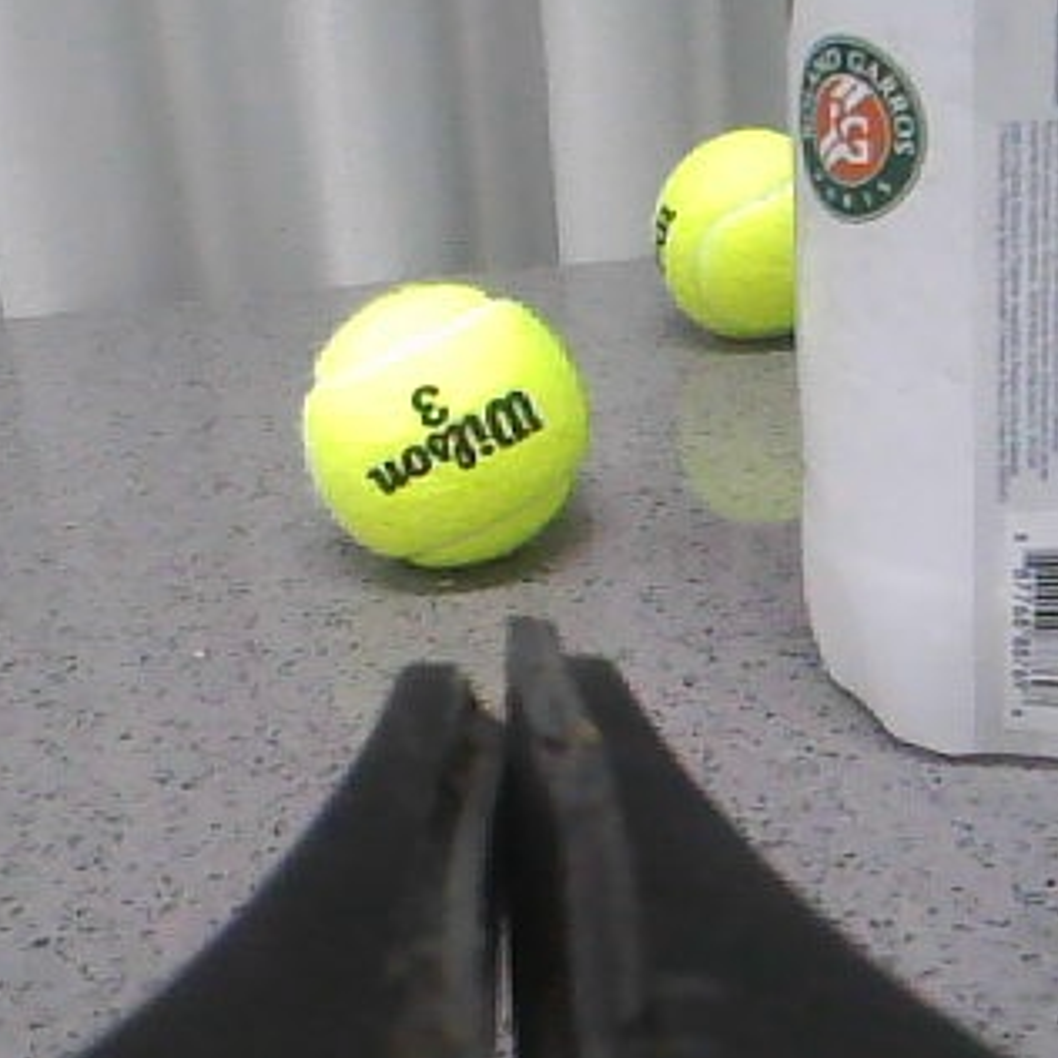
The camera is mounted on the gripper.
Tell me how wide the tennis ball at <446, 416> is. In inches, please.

~2.6 in.

